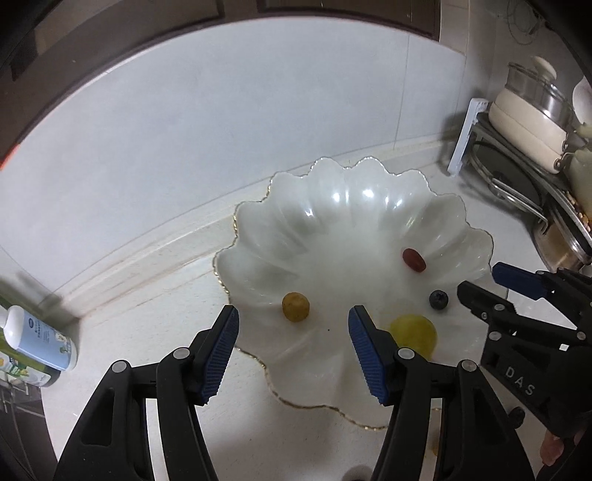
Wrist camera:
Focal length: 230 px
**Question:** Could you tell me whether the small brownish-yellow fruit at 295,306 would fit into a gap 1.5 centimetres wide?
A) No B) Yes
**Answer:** A)

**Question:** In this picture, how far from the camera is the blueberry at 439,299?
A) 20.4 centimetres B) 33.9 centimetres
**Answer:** A)

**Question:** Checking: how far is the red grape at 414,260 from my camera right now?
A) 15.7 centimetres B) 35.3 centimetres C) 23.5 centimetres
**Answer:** C)

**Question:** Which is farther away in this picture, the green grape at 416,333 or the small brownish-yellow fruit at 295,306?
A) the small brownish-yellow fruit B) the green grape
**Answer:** A)

